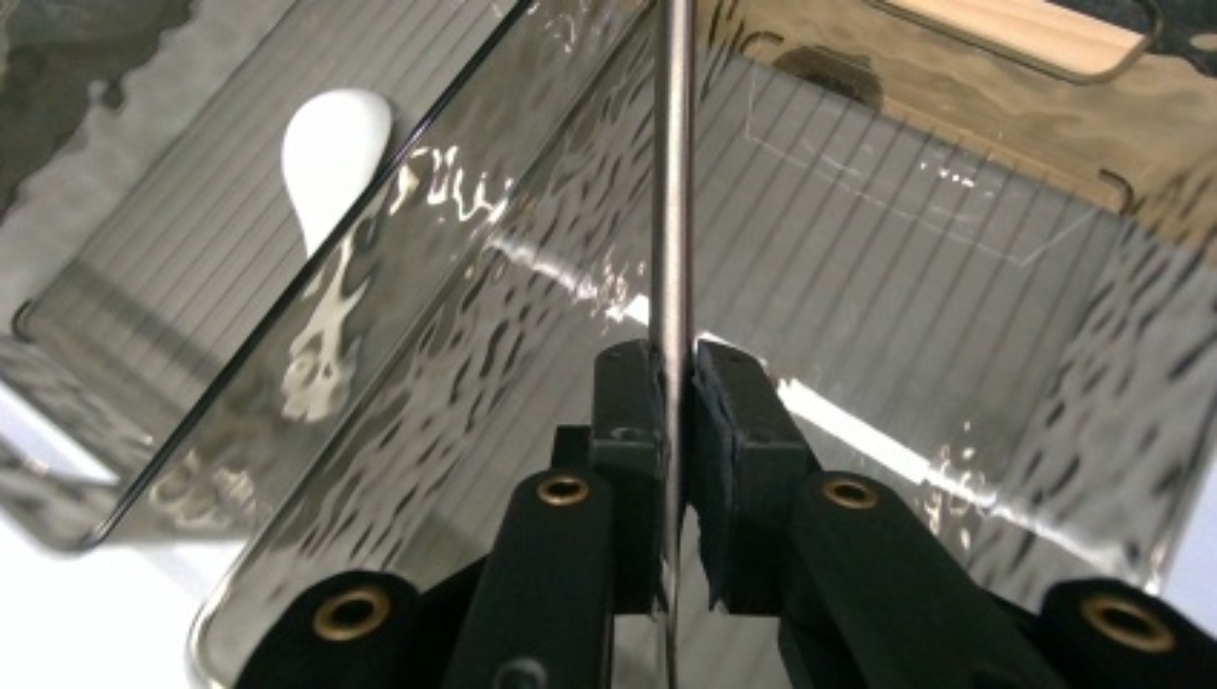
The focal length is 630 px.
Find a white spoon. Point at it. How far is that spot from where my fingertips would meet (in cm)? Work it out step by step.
Where the fingertips would meet: at (656, 392), depth ≈ 11.2 cm
White spoon: at (337, 139), depth ≈ 23.0 cm
Forward = object depth - fingertip depth = 23.0 - 11.2 = 11.8 cm
Right of the fingertips ≈ -10.9 cm
Down from the fingertips ≈ -8.5 cm
Total distance = sqrt(forward^2 + right^2 + down^2) = sqrt(11.8^2 + (-10.9)^2 + (-8.5)^2) = 18.2 cm
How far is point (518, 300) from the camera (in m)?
0.184
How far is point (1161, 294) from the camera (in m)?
0.170
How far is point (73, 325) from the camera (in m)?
0.237
